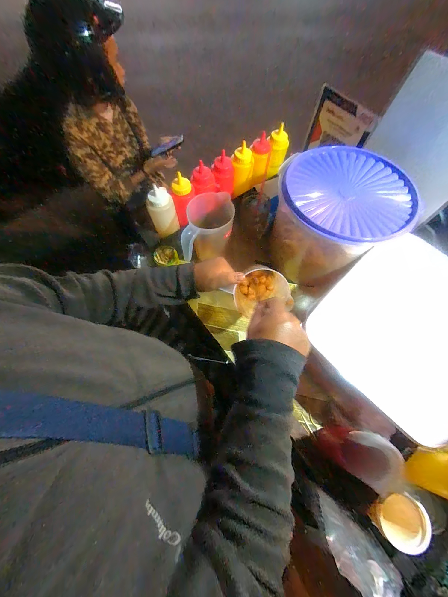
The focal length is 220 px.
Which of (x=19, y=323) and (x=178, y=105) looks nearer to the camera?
(x=19, y=323)

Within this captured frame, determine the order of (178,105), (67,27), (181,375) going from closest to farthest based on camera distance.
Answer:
(181,375)
(67,27)
(178,105)

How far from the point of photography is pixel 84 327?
26.3cm

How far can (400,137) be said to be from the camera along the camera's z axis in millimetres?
463

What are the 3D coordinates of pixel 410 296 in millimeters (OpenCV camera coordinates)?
(387, -5, 463)

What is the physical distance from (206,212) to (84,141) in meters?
0.771

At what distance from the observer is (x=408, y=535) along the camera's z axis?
32.8cm

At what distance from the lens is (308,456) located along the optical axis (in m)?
0.443

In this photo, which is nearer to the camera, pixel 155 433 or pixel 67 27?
pixel 155 433

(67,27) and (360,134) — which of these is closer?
(360,134)

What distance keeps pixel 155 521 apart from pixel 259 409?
14.9cm

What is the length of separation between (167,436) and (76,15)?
3.726 ft

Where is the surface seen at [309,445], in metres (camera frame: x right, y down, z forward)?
(0.175, 0.300, 0.457)

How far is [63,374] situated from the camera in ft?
0.662

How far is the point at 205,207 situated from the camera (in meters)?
0.534

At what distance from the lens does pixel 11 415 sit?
6.00 inches

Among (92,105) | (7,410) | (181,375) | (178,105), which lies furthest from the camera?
(178,105)

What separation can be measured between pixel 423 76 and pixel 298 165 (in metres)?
0.244

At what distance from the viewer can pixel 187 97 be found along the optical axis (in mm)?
1516

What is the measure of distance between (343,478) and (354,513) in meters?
0.045

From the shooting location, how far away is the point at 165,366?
0.332 metres

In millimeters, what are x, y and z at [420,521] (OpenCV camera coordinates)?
(293, 334, 334)

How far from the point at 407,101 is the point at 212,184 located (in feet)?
1.323
